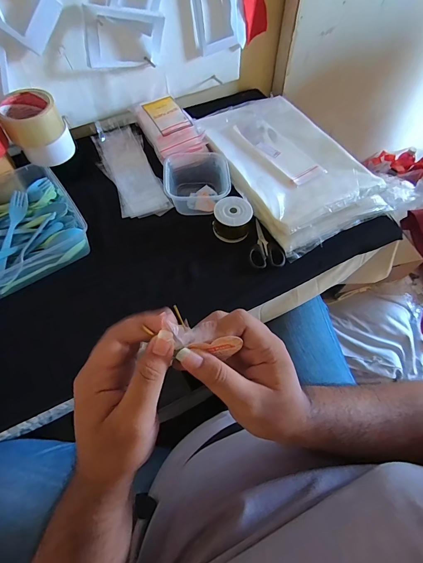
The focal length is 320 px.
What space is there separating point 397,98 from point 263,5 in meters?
0.84

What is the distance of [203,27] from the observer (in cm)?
64.1

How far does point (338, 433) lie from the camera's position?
27.1 cm

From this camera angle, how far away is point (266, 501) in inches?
10.81

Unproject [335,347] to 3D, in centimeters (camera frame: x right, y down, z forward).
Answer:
(22.8, 12.2, 58.0)

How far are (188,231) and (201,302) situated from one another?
0.15 metres

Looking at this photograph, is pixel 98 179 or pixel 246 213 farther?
pixel 98 179

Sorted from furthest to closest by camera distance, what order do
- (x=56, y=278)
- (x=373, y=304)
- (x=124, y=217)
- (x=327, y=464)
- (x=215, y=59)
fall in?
1. (x=373, y=304)
2. (x=215, y=59)
3. (x=124, y=217)
4. (x=56, y=278)
5. (x=327, y=464)

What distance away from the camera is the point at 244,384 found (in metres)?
0.23

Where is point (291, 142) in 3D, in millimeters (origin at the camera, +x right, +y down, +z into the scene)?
(170, -295, 671)

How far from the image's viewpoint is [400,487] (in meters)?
0.24

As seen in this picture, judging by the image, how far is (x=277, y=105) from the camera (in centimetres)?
73.1

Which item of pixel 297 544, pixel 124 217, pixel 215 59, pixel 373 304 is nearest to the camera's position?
pixel 297 544

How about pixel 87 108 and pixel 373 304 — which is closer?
pixel 87 108

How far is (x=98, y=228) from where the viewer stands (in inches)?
22.90

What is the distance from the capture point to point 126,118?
677 mm

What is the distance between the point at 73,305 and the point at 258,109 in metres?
0.59

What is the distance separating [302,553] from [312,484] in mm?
67

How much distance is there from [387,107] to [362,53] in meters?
0.32

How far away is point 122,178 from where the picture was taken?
64.5cm

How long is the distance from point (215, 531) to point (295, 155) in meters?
0.63

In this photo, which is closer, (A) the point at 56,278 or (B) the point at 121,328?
(B) the point at 121,328

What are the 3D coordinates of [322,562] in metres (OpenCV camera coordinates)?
(0.072, 0.184, 0.207)
